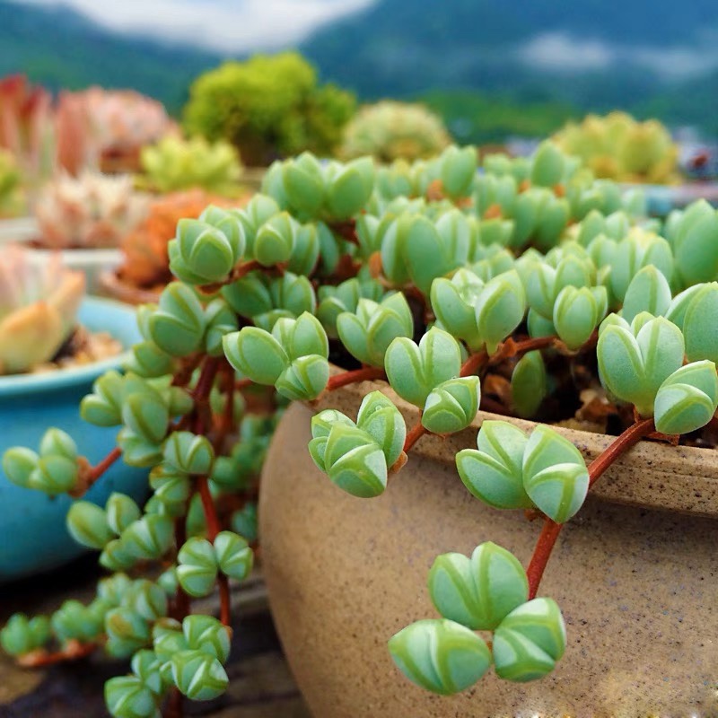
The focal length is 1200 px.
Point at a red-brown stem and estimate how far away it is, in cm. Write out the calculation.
Pixel: (594, 477)
Edges: (529, 598), (650, 418)
Span in pixels = √((650 - 529)² + (598 - 418)²) = 217 px
Actual span ≈ 3.8 cm
Distance = focal length × actual span / span in pixels = 1200 × 3.8 / 217 = 21.0 cm
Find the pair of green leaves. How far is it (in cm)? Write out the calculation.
Pixel: (525, 470)
Edges: (459, 452), (588, 486)
Span in pixels = √((588 - 459)² + (486 - 452)²) = 133 px
Actual span ≈ 2.3 cm
Distance = focal length × actual span / span in pixels = 1200 × 2.3 / 133 = 20.8 cm
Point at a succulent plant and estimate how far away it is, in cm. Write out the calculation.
Pixel: (268, 108)
Edges: (188, 102), (351, 113)
Span in pixels = √((351 - 188)² + (113 - 102)²) = 163 px
Actual span ≈ 14.6 cm
Distance = focal length × actual span / span in pixels = 1200 × 14.6 / 163 = 107.5 cm
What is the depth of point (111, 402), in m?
0.258
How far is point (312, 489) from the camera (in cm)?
25.1
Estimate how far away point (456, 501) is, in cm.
23.5
